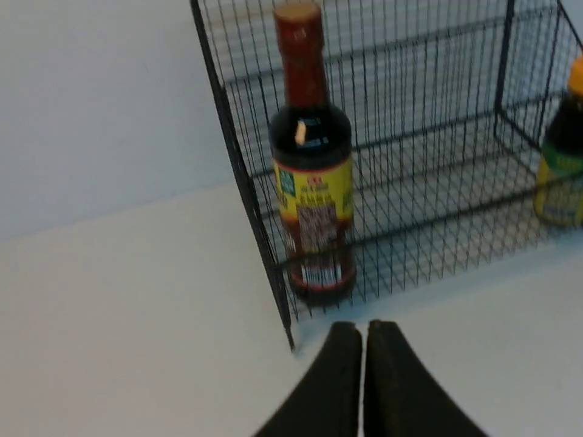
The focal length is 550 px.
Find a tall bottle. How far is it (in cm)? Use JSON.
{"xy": [310, 137], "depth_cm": 40.0}
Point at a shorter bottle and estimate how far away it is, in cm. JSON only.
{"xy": [575, 137], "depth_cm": 50.8}
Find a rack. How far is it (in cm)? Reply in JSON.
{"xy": [448, 67], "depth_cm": 73.9}
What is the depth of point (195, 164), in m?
0.674
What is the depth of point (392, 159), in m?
0.720
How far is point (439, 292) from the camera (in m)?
0.558
